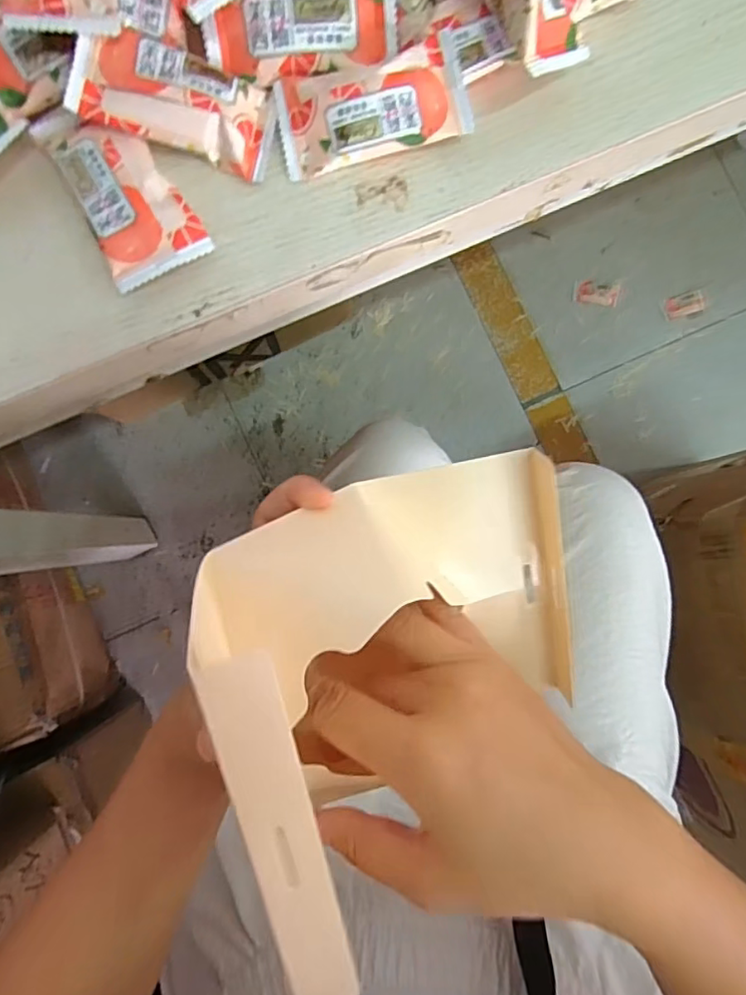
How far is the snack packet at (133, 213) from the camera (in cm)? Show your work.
Opposite edges: (56, 109), (152, 281)
Actual size ~ 7.7 cm
Size in pixels = sqrt((152 - 56)**2 + (281 - 109)**2) = 197 px
Focal length ~ 570 px
Distance from the camera = focal length * actual size / size in pixels = 570 * 7.7 / 197 = 22.3 cm
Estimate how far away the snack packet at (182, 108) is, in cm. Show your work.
Opposite edges: (71, 66), (272, 138)
Actual size ~ 8.3 cm
Size in pixels = sqrt((272 - 71)**2 + (138 - 66)**2) = 214 px
Distance from the camera = focal length * actual size / size in pixels = 570 * 8.3 / 214 = 22.1 cm
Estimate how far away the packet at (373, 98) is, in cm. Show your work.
Opposite edges: (279, 132), (462, 80)
Actual size ~ 7.7 cm
Size in pixels = sqrt((462 - 279)**2 + (132 - 80)**2) = 190 px
Distance from the camera = focal length * actual size / size in pixels = 570 * 7.7 / 190 = 23.1 cm
